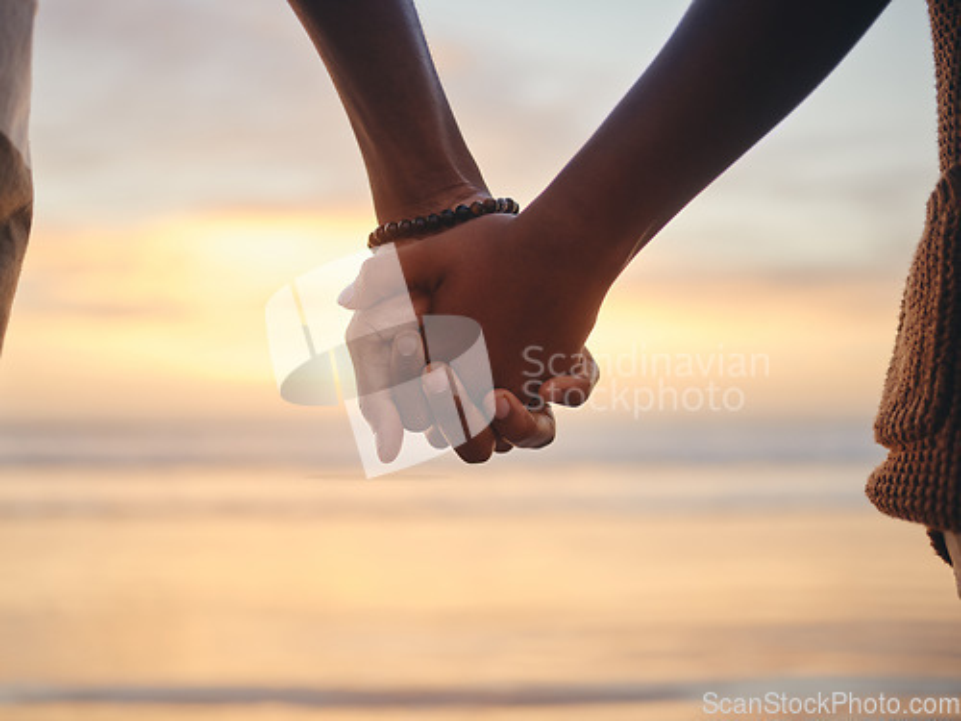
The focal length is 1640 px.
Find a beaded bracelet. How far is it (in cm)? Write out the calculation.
Pixel: (441, 220)
Edges: (368, 239), (516, 200)
Apparent span = √((516 - 368)² + (239 - 200)²) = 153 px
Real span ≈ 6.8 cm
Depth = focal length × real span / apparent span = 1640 × 6.8 / 153 = 72.9 cm
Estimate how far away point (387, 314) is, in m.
0.731
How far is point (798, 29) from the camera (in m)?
0.634
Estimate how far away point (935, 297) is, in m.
0.560
